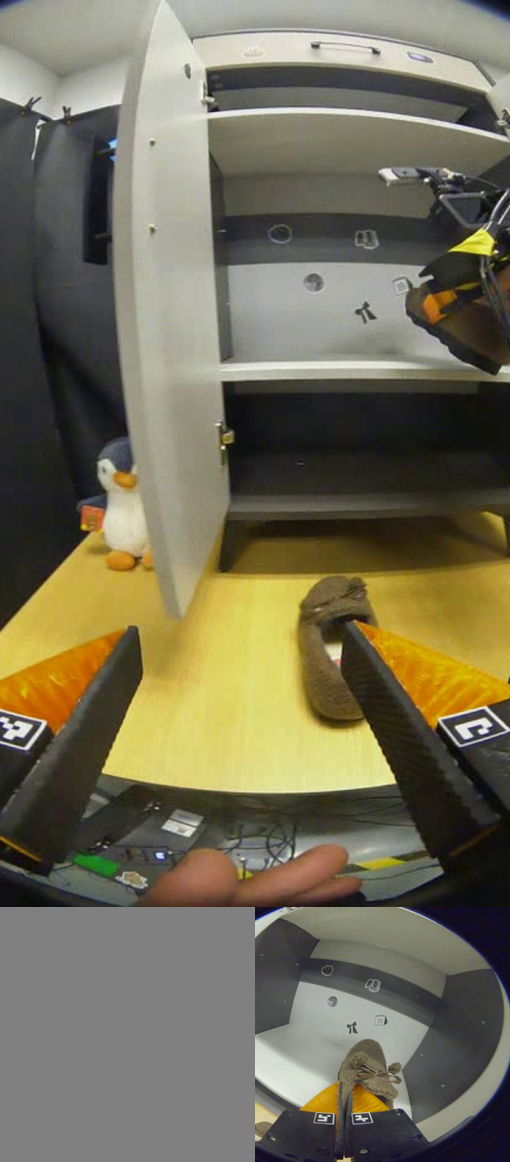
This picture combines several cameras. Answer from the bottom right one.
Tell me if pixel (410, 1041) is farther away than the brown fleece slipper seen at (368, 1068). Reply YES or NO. YES.
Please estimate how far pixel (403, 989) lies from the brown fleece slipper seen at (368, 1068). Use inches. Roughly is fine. 12 in.
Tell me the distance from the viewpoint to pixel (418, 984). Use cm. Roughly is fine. 34 cm.
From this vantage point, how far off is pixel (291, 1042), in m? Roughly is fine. 0.26 m.
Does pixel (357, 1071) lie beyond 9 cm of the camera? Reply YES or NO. YES.
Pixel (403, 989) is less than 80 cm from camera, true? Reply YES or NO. YES.
